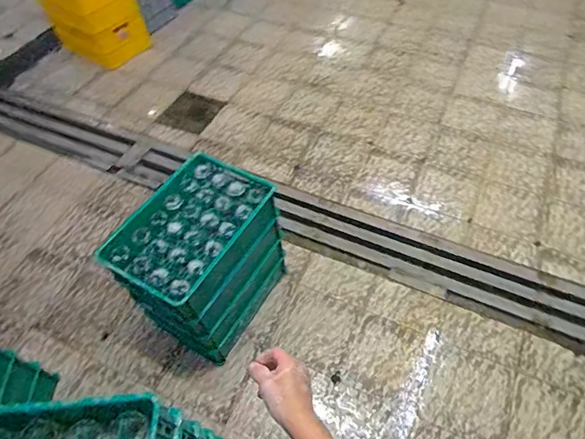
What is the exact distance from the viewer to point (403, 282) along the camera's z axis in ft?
5.664

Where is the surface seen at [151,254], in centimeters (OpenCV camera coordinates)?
(-42.0, 10.5, 127.1)

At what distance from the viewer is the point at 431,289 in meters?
1.699

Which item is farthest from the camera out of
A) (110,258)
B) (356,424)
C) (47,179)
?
(47,179)

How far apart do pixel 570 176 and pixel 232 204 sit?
1.747 m

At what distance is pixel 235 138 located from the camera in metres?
2.284

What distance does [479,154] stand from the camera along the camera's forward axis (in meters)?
2.135

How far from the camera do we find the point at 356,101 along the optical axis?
2.449 m

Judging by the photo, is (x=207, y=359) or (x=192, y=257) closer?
(x=192, y=257)

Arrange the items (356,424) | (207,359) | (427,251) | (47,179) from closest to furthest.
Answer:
(356,424)
(207,359)
(427,251)
(47,179)

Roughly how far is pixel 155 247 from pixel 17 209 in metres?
1.111

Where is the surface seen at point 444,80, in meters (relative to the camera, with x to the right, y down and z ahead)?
(0.960, -0.878, 2.550)

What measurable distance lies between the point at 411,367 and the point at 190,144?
5.239ft

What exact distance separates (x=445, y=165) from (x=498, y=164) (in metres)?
0.283

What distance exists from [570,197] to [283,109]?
157.6cm

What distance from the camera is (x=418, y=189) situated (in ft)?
6.587

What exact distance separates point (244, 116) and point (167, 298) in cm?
143.7

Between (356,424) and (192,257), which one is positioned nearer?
(192,257)

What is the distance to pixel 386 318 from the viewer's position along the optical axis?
163.9 cm

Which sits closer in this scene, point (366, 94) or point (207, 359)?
point (207, 359)

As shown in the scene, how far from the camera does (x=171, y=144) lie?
2311mm

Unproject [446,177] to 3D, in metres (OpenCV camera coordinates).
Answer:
(0.780, -0.212, 2.040)

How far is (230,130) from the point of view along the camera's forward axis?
232.0cm
